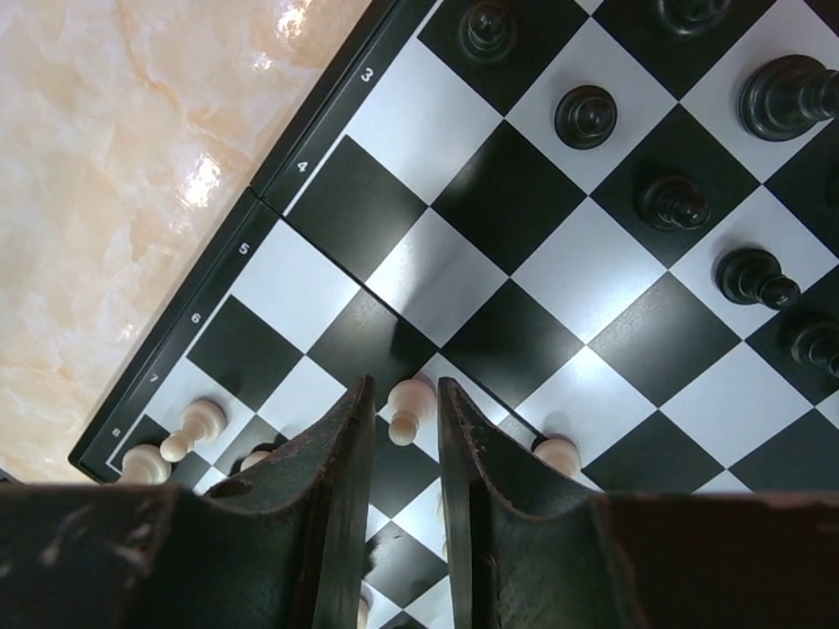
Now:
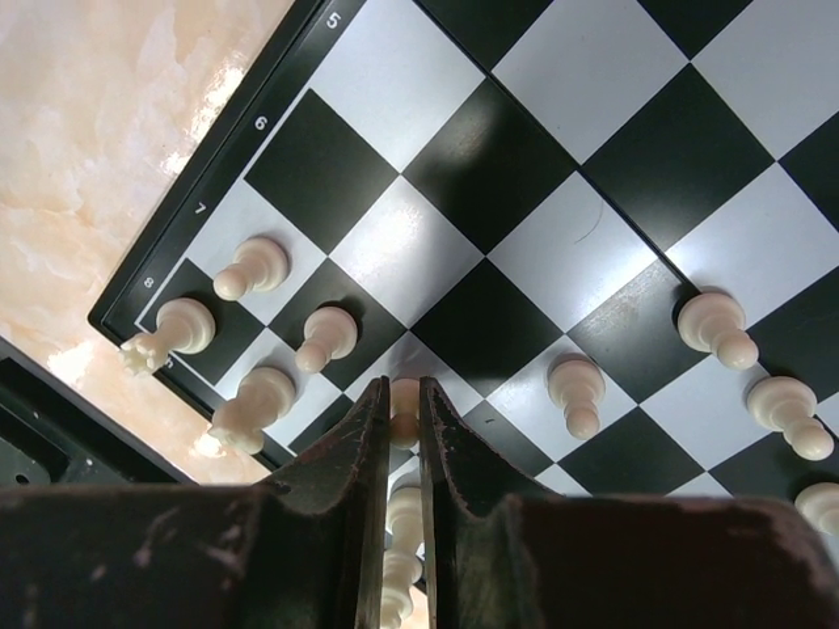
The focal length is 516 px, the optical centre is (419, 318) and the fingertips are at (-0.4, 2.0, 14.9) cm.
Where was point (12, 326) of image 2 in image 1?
[7, 458]
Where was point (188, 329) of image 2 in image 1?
[146, 472]
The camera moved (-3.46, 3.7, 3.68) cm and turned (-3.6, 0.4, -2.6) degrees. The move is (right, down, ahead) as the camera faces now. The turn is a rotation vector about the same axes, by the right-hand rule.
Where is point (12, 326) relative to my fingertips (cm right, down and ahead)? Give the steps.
Same point in image 1: (7, 458)
Lens distortion: small
Without the rotation = (7, 458) rotated by (3.6, -0.4, 2.6) degrees = (2, 406)
Disparity in y = 406 - 326 = 80 px
Pixels from centre = 406 - 318 = 88 px
Depth = (focal length * move down - pixels from centre * move ahead) / disparity = (516 * 3.7 - 88 * 3.68) / 80 = (1909.2 - 323.84) / 80 = 1585.36 / 80 = 19.8 cm
Right of the camera: about -15.9 cm
Down from the camera: about 0.3 cm
Offset = (right, down, depth) - fingertips = (-15.9, 0.3, 19.8) - (-0.4, 2.0, 14.9) = (-15.5, -1.7, 4.9) cm
If I closed now, would that point be between the fingertips? no
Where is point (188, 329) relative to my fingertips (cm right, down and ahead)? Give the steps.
Same point in image 1: (146, 472)
Lens distortion: small
Without the rotation = (146, 472) rotated by (3.6, -0.4, 2.6) degrees = (140, 425)
Disparity in y = 425 - 329 = 96 px
Pixels from centre = 425 - 318 = 107 px
Depth = (focal length * move down - pixels from centre * move ahead) / disparity = (516 * 3.7 - 107 * 3.68) / 96 = (1909.2 - 393.76) / 96 = 1515.44 / 96 = 15.8 cm
Right of the camera = (x - centre x) * depth / focal length = (188 - 419) * 15.8 / 516 = -7.1 cm
Down from the camera = (y - centre y) * depth / focal length = (329 - 318) * 15.8 / 516 = 0.3 cm
Offset = (right, down, depth) - fingertips = (-7.1, 0.3, 15.8) - (-0.4, 2.0, 14.9) = (-6.7, -1.7, 0.9) cm
If I closed now, would that point be between the fingertips? no
